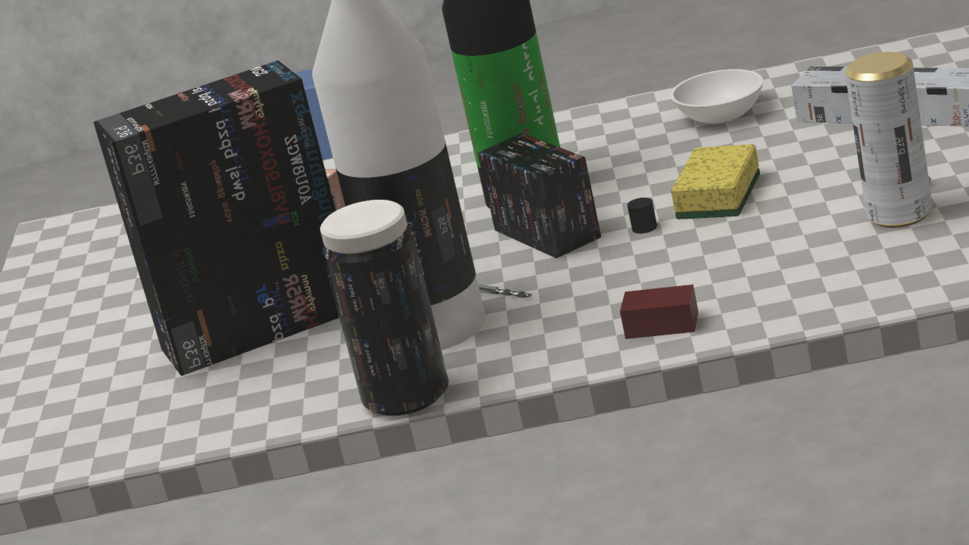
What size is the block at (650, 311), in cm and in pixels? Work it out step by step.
Actual size ≈ 5.8 cm
Edge pixels: (621, 315), (697, 307)
Size in the image = sqrt((697 - 621)^2 + (315 - 307)^2) = 76 px
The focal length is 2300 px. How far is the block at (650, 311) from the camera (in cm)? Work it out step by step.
Depth = focal length * actual size / size in the image = 2300 * 5.8 / 76 = 175.5 cm
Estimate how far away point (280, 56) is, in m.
4.53
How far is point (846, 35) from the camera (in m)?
4.22
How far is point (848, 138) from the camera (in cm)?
202.9
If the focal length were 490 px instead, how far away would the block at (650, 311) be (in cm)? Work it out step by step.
Depth = focal length * actual size / size in the image = 490 * 5.8 / 76 = 37.4 cm
